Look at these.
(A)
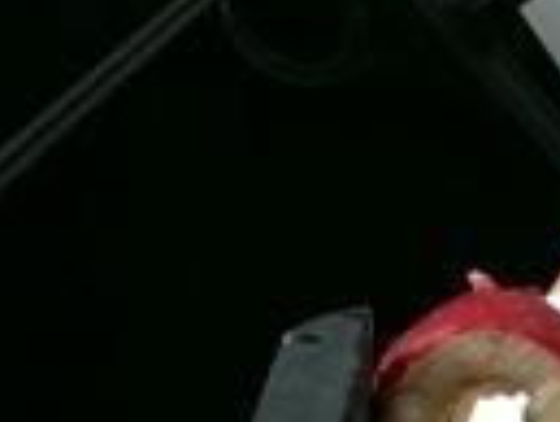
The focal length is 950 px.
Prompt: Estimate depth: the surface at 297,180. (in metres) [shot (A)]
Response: about 1.54 m

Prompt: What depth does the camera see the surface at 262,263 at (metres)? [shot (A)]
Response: about 1.49 m

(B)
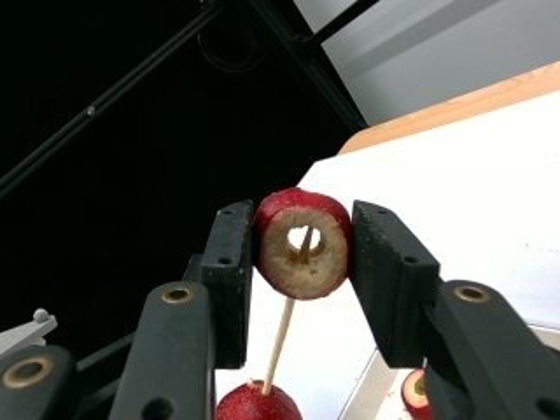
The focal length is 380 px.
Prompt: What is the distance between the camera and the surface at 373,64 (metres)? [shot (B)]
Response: about 1.70 m

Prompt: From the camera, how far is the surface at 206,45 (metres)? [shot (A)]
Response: about 1.52 m

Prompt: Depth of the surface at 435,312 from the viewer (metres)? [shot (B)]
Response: about 0.07 m

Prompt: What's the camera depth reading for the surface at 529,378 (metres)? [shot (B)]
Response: about 0.05 m

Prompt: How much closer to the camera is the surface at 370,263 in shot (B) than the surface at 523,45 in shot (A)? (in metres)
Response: 1.72 m

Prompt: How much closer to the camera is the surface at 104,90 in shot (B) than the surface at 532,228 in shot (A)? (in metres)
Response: 0.48 m

